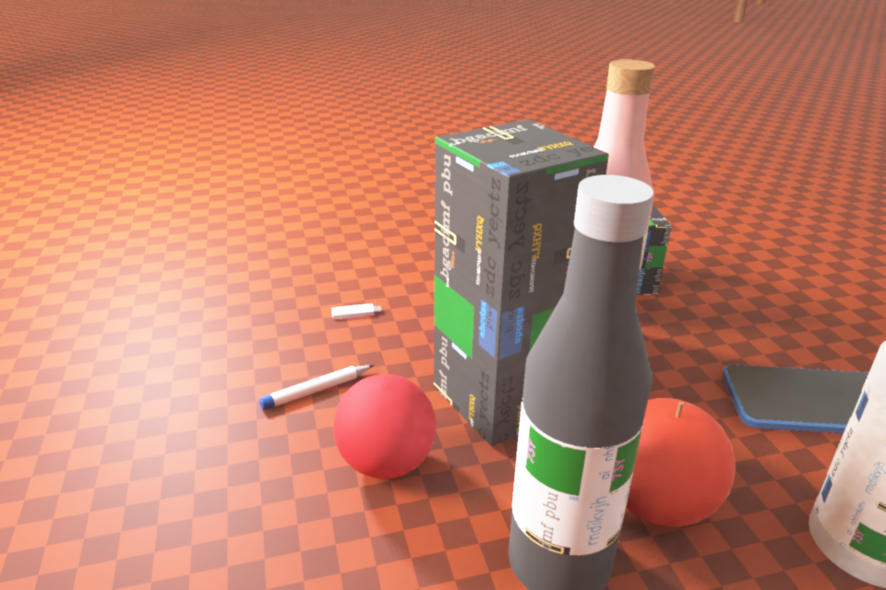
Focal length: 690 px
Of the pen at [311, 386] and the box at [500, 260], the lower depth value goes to the box.
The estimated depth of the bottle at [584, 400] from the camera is 308 mm.
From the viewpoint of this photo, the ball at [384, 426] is 418 mm away.
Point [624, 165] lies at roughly 491 mm from the camera.
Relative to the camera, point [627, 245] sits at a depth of 284 mm.
